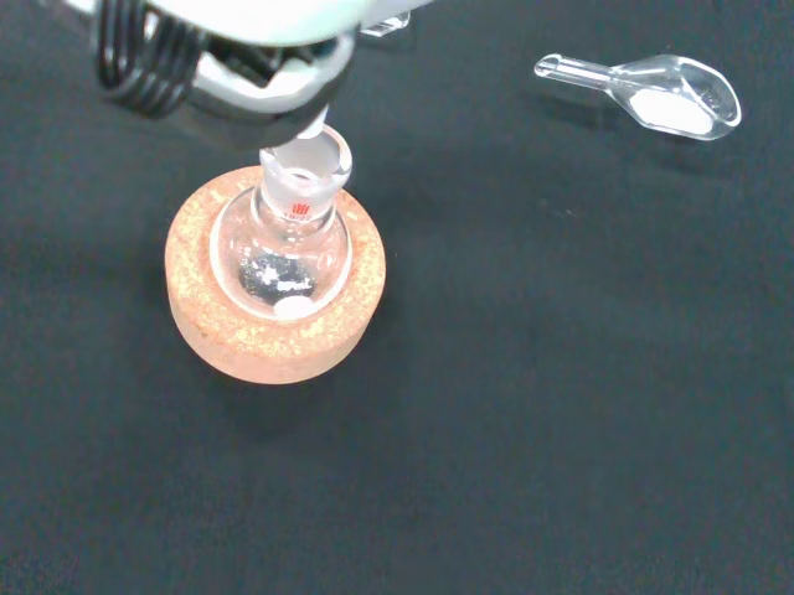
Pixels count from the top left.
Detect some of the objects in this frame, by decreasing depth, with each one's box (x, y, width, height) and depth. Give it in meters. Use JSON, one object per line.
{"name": "clear glass weighing funnel", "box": [535, 55, 207, 85], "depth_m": 0.377}
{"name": "clear glass piece", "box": [361, 11, 50, 27], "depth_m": 0.367}
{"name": "round cork ring", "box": [165, 167, 221, 217], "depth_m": 0.257}
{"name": "clear glass piece", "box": [210, 126, 142, 195], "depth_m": 0.250}

